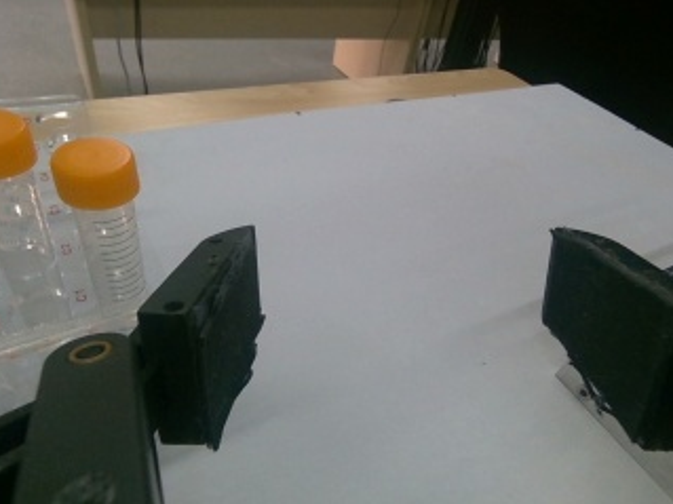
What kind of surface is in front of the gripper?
A white tabletop
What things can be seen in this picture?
Capped clear tubes, a clear rack, black gripper fingers, a metal strip and a table
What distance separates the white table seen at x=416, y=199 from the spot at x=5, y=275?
27 cm
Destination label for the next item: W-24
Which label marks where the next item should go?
W-24
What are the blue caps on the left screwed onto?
The caps are orange, not blue, and they are on clear plastic tubes.
